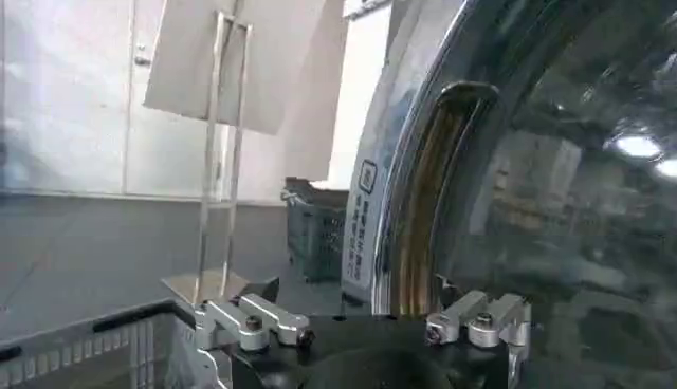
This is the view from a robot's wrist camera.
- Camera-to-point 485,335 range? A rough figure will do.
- Around 13 centimetres.
